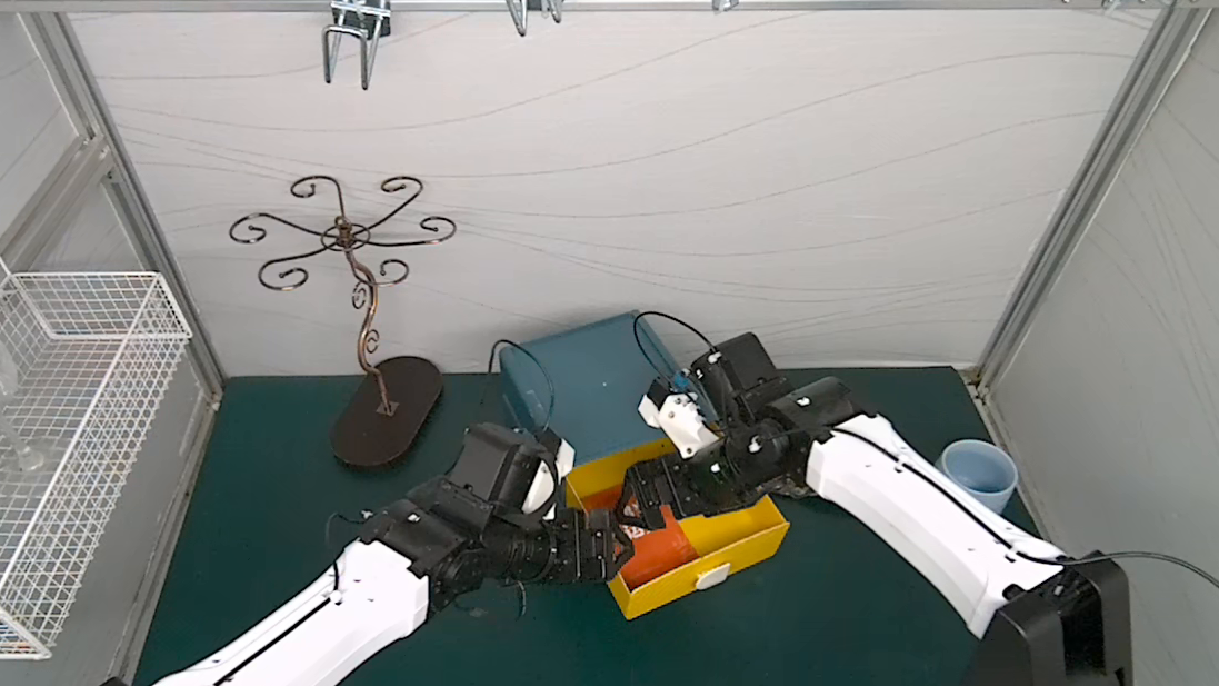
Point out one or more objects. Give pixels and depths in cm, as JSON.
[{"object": "brown metal jewelry stand", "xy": [391, 400], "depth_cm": 117.0}]
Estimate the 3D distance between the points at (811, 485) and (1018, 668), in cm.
19.9
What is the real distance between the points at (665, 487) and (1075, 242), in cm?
71.1
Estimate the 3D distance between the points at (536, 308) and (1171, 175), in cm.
77.3
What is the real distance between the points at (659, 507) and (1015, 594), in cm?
34.1
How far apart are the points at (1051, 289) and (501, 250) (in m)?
0.760
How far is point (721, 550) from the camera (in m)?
0.792
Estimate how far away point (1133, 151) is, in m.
0.963
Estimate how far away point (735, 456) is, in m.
0.730
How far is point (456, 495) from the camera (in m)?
0.639
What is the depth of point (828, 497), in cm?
63.3
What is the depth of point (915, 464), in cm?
58.5
